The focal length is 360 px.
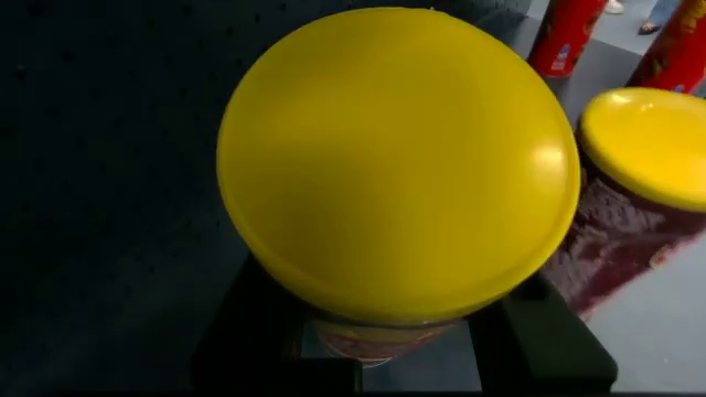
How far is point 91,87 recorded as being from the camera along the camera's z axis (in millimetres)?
232

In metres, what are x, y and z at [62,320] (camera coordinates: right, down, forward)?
(-0.249, 0.097, 0.309)

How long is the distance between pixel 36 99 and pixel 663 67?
59.5cm

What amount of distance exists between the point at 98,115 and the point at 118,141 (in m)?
0.024

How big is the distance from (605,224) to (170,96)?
0.289 meters

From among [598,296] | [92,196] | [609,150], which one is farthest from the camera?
[92,196]

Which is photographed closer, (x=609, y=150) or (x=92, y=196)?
(x=609, y=150)

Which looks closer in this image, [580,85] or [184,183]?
[184,183]

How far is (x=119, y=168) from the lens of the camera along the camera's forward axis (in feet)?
0.903

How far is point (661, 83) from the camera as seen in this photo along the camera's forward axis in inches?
16.56

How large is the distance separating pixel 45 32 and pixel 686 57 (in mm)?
581

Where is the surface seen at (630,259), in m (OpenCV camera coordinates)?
(0.134, 0.025, 0.170)

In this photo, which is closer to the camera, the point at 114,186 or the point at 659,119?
the point at 659,119

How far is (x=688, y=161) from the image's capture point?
14.0cm

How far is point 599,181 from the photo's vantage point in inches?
5.97

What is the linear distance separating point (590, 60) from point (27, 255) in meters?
0.714

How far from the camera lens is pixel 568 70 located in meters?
0.502

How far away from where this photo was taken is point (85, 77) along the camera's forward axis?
227 mm

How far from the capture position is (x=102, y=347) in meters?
0.317

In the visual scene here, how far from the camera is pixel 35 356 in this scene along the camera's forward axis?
0.306 meters

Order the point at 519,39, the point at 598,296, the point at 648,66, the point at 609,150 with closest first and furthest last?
the point at 609,150, the point at 598,296, the point at 648,66, the point at 519,39

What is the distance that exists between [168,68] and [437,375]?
12.15 inches

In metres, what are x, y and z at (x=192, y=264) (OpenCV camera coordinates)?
(-0.158, 0.056, 0.359)
